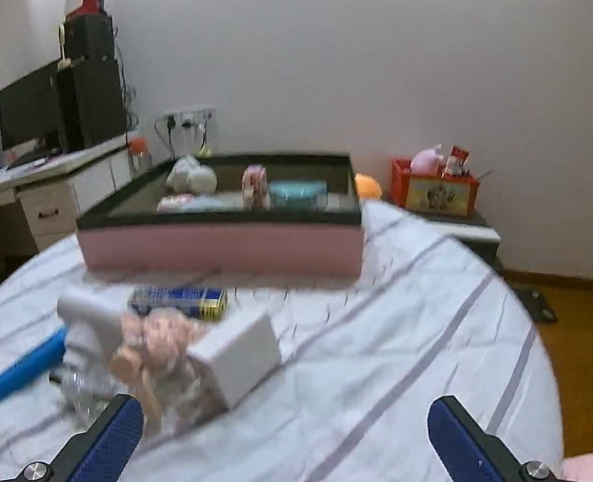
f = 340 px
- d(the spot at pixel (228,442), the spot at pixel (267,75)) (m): 1.39
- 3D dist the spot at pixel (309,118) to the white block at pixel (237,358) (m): 1.32
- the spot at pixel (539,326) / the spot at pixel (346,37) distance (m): 1.48
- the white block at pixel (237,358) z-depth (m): 0.18
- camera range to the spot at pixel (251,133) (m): 1.42
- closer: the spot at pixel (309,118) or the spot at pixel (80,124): spot at pixel (80,124)
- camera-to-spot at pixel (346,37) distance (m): 1.20
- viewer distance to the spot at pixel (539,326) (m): 1.24
